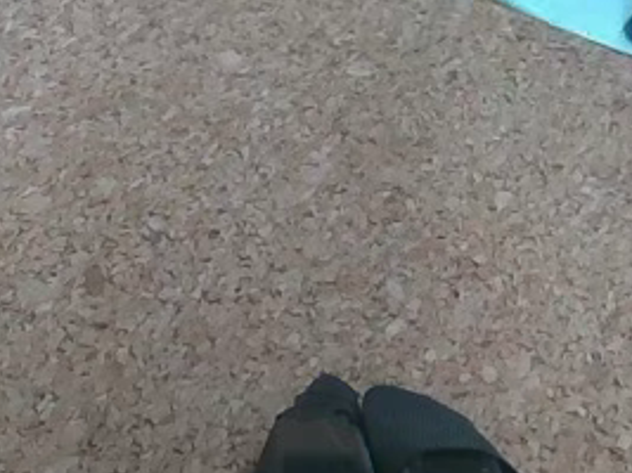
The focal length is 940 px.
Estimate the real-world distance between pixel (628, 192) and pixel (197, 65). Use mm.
64 millimetres
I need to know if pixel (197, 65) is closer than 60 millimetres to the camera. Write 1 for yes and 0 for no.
0
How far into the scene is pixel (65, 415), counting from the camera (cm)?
10.2 centimetres
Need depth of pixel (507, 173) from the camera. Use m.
0.132 metres
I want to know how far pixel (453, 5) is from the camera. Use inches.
6.0 inches
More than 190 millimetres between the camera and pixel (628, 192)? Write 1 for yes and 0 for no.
0
